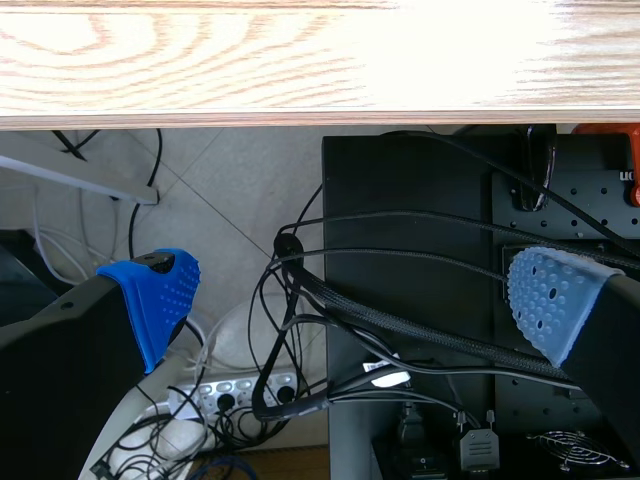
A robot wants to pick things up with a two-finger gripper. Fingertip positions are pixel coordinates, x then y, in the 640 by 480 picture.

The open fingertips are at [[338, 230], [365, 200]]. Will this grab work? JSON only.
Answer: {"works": false, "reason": "slips"}

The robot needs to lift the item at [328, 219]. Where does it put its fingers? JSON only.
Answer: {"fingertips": [[348, 195], [356, 235]]}

